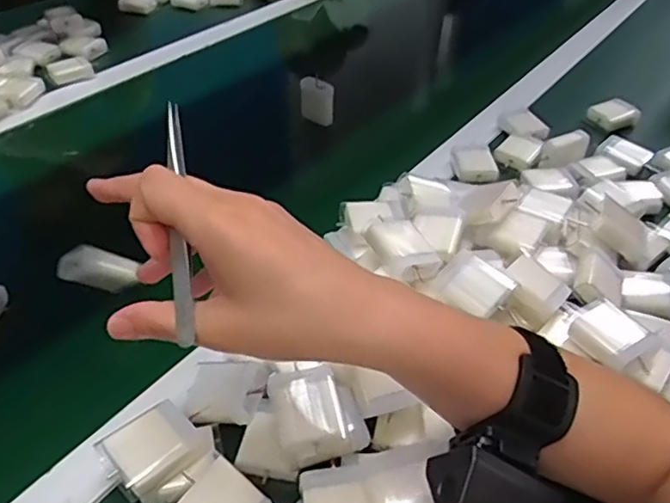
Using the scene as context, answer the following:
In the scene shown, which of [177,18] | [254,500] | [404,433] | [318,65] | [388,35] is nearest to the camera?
[254,500]

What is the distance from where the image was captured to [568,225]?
1.756ft

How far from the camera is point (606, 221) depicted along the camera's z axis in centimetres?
53.2

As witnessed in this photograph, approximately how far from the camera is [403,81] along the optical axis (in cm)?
171.0

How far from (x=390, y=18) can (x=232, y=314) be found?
1.44 meters

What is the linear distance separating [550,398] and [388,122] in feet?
5.32

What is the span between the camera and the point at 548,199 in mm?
549

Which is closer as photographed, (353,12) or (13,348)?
(13,348)

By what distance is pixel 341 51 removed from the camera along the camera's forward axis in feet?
5.78

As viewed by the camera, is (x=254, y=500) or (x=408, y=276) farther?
(x=408, y=276)

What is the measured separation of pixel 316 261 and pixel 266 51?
151.6 cm

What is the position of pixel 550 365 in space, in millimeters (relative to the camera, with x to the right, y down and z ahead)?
(110, 58, 317)

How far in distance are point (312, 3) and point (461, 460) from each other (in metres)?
0.95

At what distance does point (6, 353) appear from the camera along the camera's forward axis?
51.03 inches

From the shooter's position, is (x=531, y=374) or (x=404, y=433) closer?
(x=531, y=374)

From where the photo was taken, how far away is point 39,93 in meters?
0.77

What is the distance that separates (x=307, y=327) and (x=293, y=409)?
0.444 feet

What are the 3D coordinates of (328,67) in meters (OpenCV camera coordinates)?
(-0.017, -0.539, 1.820)

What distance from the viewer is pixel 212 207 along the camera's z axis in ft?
0.91

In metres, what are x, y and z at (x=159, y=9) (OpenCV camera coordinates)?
(-0.283, -0.391, 1.005)

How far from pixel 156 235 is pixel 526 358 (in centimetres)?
19.1

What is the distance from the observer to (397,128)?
186.0 cm

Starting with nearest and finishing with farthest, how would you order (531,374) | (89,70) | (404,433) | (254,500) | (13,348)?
1. (531,374)
2. (254,500)
3. (404,433)
4. (89,70)
5. (13,348)
